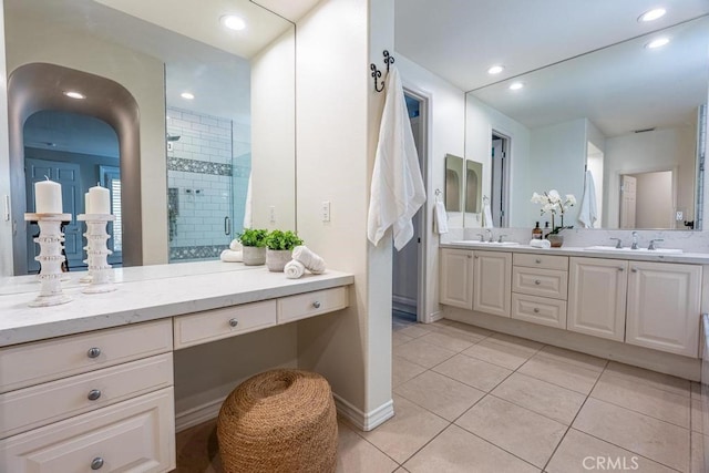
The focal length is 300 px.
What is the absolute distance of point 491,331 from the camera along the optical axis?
10.3 ft

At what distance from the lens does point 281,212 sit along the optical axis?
211 cm

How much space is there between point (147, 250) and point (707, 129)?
3980 mm

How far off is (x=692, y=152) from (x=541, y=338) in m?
1.92

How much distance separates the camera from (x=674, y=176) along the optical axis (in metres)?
2.48

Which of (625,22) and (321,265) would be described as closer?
(321,265)

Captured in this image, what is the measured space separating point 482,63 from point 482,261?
77.7 inches

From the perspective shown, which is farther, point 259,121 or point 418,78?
point 418,78

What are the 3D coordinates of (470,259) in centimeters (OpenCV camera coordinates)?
(122, 25, 320)

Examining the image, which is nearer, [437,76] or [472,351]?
[472,351]

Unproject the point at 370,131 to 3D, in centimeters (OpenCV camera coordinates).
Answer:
(8, -55, 157)

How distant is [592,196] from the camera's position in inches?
113

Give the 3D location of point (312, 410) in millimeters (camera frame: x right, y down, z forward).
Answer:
(-165, 690, 1198)

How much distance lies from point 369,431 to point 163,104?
6.95 ft

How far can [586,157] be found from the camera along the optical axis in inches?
114

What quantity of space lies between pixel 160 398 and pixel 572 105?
12.8 feet

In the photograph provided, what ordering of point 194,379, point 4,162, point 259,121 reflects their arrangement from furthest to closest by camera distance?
point 259,121 > point 194,379 > point 4,162

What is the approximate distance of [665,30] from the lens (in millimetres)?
2359

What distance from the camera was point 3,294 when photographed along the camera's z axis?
3.89 feet

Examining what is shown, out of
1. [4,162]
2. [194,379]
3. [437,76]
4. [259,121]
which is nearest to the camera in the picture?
[4,162]

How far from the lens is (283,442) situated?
1110mm

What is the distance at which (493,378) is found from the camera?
217cm

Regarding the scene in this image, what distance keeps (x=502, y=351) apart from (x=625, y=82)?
261 centimetres
